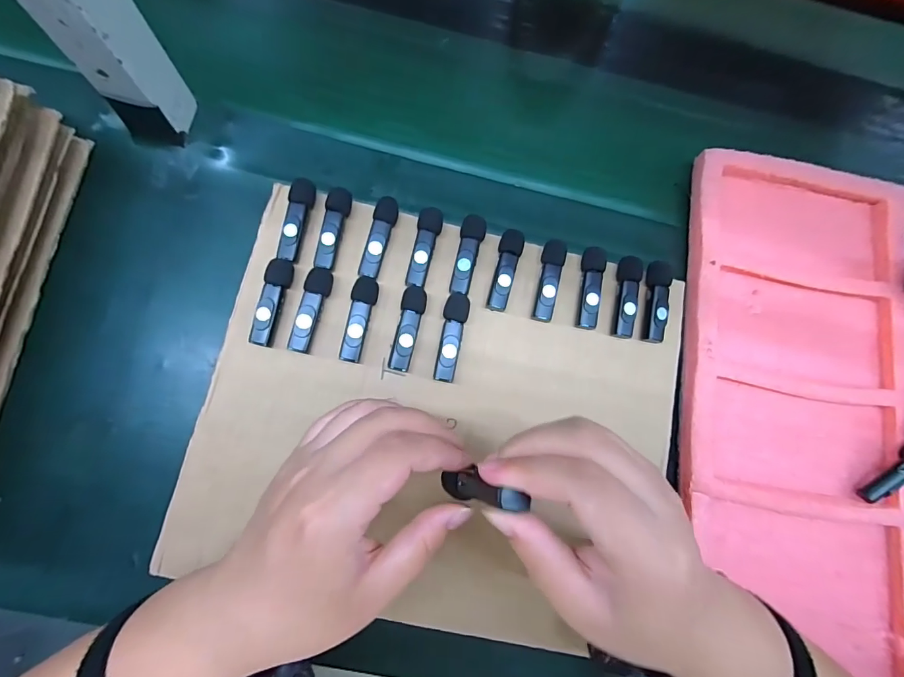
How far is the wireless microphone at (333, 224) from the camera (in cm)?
32.9
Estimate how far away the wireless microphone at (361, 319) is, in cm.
32.0
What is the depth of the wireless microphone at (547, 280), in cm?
33.8
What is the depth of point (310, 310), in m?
0.308
